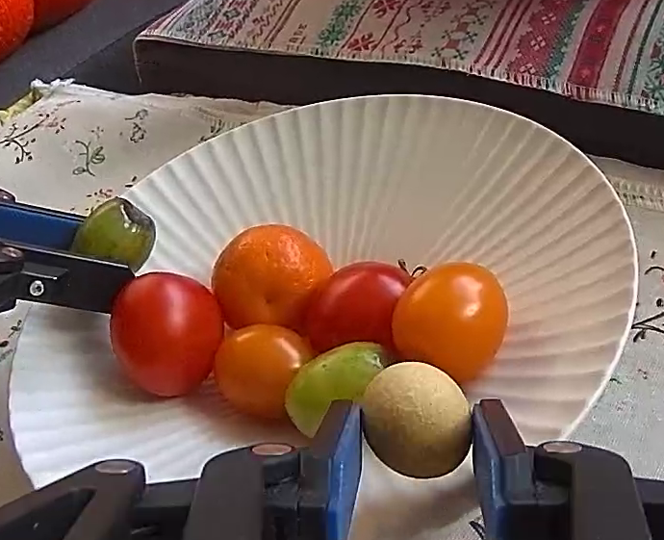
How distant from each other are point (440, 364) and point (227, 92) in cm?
28.7

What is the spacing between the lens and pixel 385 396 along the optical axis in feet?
0.48

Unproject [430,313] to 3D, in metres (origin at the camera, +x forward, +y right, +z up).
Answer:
(0.201, 0.028, -0.012)

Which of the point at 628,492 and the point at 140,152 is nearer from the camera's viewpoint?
the point at 628,492

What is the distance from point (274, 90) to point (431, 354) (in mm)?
250

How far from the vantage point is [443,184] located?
0.27 meters

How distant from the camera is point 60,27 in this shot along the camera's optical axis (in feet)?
1.89

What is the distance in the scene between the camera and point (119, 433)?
223 mm

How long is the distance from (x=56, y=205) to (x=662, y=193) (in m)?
0.33

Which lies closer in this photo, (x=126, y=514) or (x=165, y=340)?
(x=126, y=514)

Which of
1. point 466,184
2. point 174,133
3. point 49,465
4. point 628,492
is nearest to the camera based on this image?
point 628,492

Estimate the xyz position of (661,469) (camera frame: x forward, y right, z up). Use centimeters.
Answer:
(18.8, 9.5, -5.9)

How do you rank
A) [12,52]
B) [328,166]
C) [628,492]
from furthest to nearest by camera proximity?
[12,52] > [328,166] > [628,492]

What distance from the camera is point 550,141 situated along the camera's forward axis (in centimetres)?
24.9

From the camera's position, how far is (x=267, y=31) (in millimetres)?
411

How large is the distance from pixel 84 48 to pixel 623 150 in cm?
44.0

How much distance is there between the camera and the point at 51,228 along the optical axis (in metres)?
0.26

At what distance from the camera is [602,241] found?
0.21 metres

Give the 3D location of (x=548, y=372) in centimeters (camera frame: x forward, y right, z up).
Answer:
(18.7, 5.8, -2.8)

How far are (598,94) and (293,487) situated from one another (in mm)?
234

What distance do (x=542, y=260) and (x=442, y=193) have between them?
5.8cm

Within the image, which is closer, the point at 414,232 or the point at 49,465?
the point at 49,465

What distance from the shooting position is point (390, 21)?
1.182 feet
